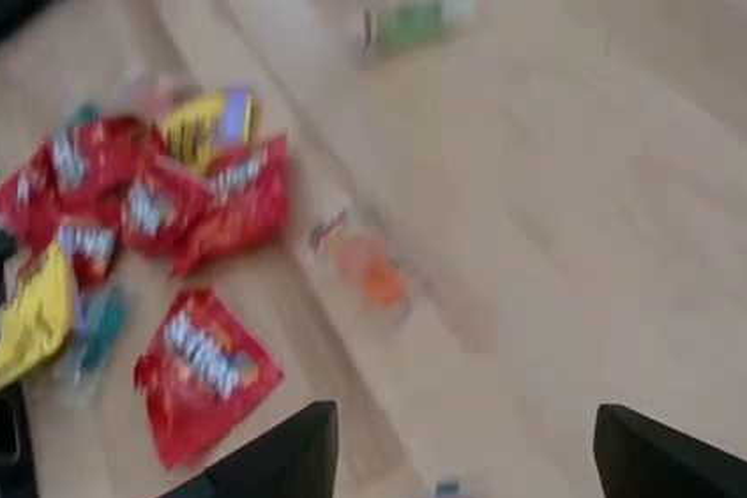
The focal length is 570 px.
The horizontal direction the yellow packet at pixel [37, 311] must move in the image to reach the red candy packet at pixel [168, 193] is right.
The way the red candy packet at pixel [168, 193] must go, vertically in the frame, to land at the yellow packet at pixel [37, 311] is down.
